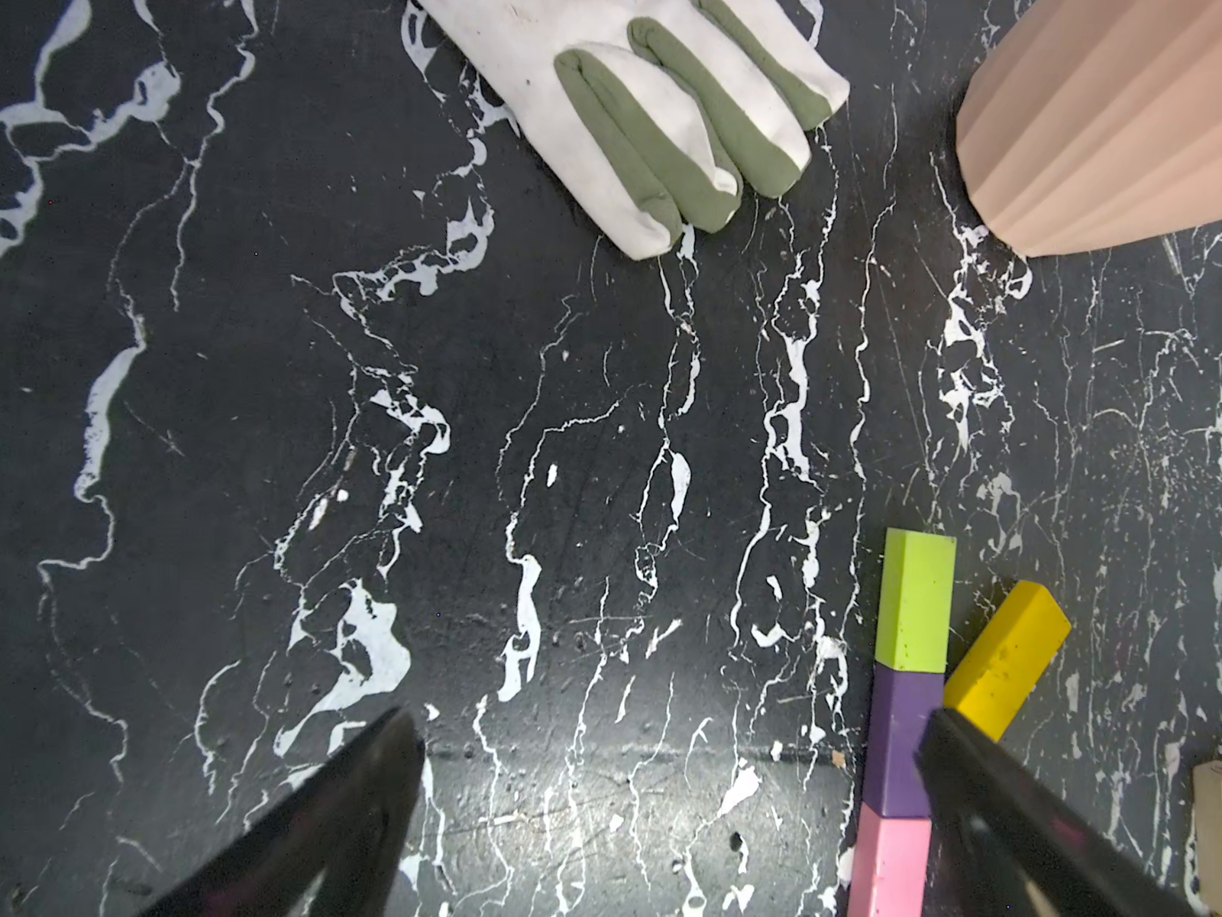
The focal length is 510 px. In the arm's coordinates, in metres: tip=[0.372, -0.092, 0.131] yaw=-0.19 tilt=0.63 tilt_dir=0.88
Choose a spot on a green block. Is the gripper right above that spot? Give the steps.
Green block: pixel (912, 604)
Spot straight below the gripper: (583, 602)
Offset right in the picture ~ 0.149 m
Offset up in the picture ~ -0.008 m
Picture right, in the arm's axes = (cos(yaw), sin(yaw)) = (cos(-0.19), sin(-0.19)) = (0.982, -0.189)
Picture up, in the arm's axes = (-sin(yaw), cos(yaw)) = (0.189, 0.982)
Move = offset right * picture right + offset up * picture up = 0.149 * (0.982, -0.189) + (-0.008) * (0.189, 0.982) = (0.145, -0.036) m
Target = tip + move = (0.372, -0.092) + (0.145, -0.036) = (0.517, -0.128) m
Length of the move = sqrt(0.145**2 + (-0.036)**2) = 0.149 m
Lined up (within 0.02 m)? 0.149 >= 0.02, so no
